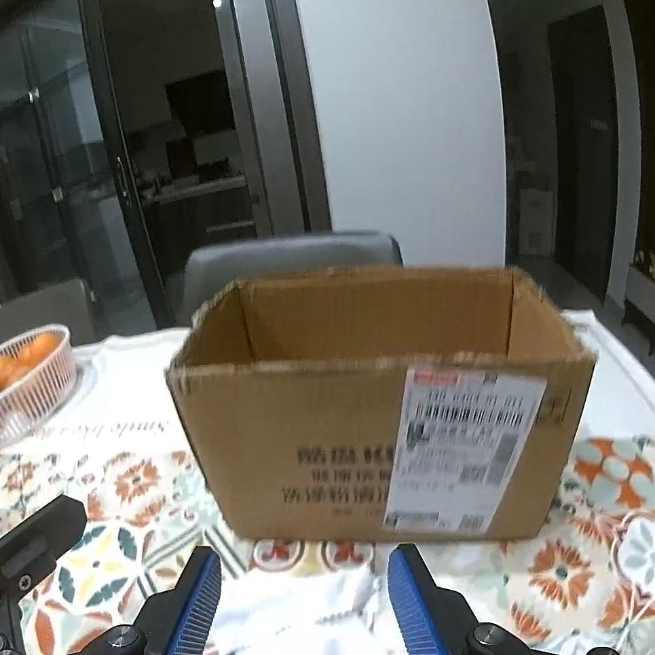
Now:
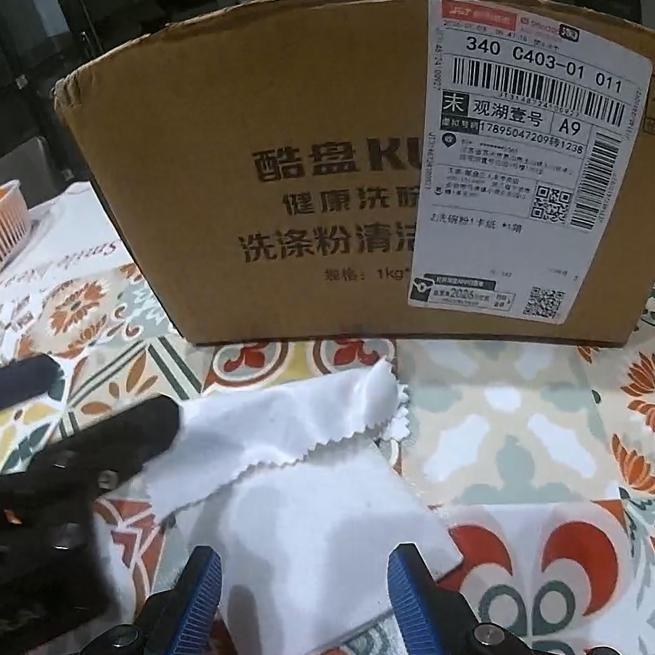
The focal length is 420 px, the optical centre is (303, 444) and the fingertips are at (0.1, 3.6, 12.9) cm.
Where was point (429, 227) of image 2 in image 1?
[397, 490]
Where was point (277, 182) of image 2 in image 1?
[309, 465]
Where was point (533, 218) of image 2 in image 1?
[461, 482]
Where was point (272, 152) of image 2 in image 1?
[308, 450]
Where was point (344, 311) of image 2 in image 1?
[342, 529]
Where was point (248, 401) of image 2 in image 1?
[280, 587]
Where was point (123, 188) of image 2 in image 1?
[209, 448]
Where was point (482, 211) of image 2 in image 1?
[429, 480]
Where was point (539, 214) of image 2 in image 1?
[465, 480]
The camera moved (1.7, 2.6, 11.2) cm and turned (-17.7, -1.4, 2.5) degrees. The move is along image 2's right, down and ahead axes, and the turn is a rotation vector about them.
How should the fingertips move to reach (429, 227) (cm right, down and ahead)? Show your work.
In image 1: (397, 490)
Lens distortion: too large to triangulate
Depth by eye: about 13.1 cm
Right of the camera: about 4.5 cm
Down from the camera: about -7.8 cm
Offset = (right, down, depth) - fingertips = (4.5, -7.8, 13.1) - (0.1, 3.6, 12.9) = (4.4, -11.4, 0.2) cm
Would closing now pinch that exact spot? no
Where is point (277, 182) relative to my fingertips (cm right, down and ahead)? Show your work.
In image 1: (309, 465)
Lens distortion: too large to triangulate
Depth by eye: about 12.3 cm
Right of the camera: about -0.9 cm
Down from the camera: about -9.0 cm
Offset = (right, down, depth) - fingertips = (-0.9, -9.0, 12.3) - (0.1, 3.6, 12.9) = (-1.0, -12.6, -0.6) cm
Would closing now pinch that exact spot? no
